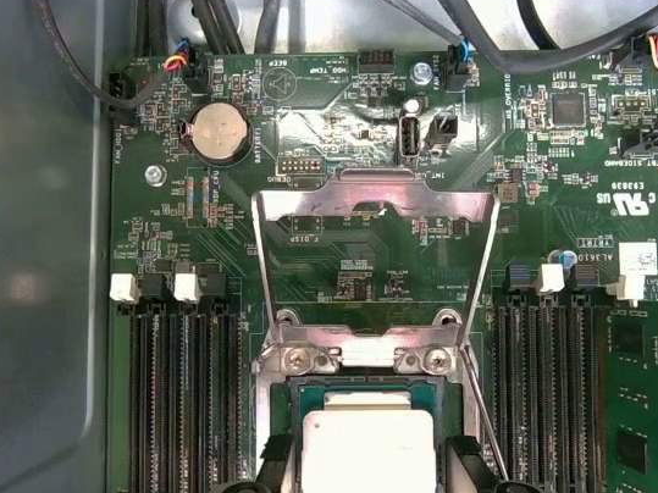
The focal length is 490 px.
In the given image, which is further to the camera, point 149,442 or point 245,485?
point 149,442

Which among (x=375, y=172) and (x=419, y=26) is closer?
(x=375, y=172)

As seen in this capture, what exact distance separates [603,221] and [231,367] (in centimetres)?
13.8

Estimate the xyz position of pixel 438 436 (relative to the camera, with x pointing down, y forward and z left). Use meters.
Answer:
(0.062, 0.155, -0.036)

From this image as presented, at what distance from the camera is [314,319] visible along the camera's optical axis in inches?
6.57

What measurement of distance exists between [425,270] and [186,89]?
10.7 cm

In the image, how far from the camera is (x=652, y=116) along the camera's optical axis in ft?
0.55

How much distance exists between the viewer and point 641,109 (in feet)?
0.55

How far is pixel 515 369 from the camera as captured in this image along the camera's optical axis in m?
0.16

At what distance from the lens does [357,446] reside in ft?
0.50

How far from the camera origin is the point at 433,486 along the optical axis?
6.02 inches

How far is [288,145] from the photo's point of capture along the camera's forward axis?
17.3cm

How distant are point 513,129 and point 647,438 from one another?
0.350 feet

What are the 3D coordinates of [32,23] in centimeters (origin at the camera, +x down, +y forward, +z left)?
(-6.2, 13.8, 8.3)

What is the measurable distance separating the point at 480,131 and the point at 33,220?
14.4 centimetres

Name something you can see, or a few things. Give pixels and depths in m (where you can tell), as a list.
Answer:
- cpu cover (375, 193): 0.168 m
- thin wire locking lever (480, 395)
- green memory stick (642, 395): 0.137 m
- coin battery (220, 132): 0.169 m

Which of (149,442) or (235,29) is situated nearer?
(149,442)

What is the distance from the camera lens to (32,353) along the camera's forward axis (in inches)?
5.30
